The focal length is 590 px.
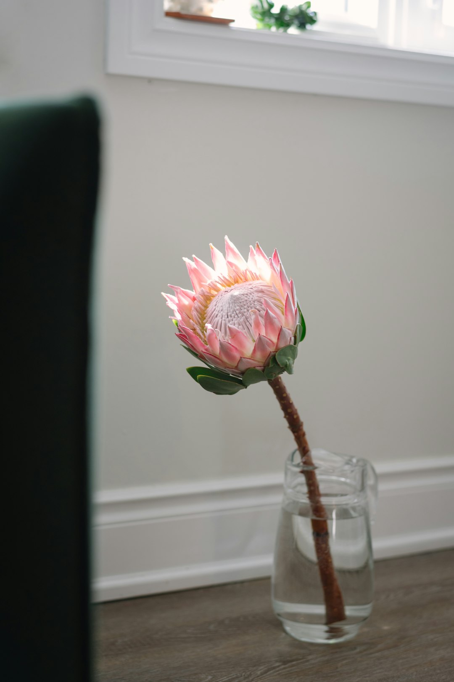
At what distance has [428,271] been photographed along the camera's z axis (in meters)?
1.27

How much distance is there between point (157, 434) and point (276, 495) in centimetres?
28

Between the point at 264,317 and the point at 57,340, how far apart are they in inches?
17.9

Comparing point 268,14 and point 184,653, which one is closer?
point 184,653

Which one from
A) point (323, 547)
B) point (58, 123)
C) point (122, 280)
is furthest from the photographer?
point (122, 280)

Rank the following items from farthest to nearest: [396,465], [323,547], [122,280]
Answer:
1. [396,465]
2. [122,280]
3. [323,547]

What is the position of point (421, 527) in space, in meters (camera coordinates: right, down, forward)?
(0.43, 0.41, 1.29)

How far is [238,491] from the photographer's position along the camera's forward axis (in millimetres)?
1145

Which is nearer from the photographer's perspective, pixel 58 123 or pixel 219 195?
pixel 58 123

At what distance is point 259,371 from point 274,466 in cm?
52

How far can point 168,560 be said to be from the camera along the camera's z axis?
110cm

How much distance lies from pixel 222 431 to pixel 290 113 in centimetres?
62

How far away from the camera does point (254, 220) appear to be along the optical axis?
1.12 m

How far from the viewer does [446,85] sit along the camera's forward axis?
1.22m

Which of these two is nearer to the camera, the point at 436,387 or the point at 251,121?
the point at 251,121

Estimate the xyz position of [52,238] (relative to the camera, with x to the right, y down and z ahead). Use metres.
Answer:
(-0.07, -0.04, 0.24)

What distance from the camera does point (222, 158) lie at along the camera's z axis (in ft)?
3.57

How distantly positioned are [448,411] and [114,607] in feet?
2.63

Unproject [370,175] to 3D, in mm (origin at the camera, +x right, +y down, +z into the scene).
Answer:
(291, -335, 1195)

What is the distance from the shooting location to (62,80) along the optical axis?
0.98m

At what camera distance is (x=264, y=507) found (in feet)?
3.83

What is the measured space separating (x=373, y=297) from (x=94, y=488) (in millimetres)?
1039

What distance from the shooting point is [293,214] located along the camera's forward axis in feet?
3.76
